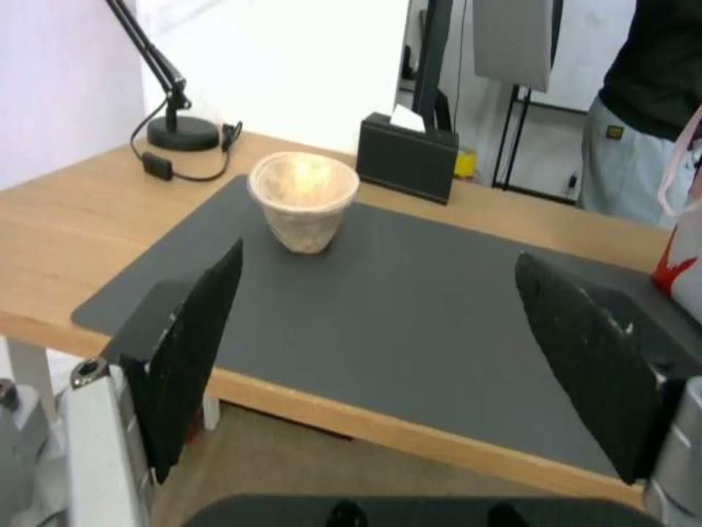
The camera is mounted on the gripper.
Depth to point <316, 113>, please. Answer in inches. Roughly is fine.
36 inches
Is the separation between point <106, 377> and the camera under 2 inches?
nope
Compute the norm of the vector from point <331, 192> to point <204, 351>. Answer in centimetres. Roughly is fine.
46 centimetres
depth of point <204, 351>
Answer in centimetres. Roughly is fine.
11 centimetres
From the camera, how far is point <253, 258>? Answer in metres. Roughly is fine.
0.47 metres
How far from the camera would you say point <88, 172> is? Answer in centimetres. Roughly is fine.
59 centimetres
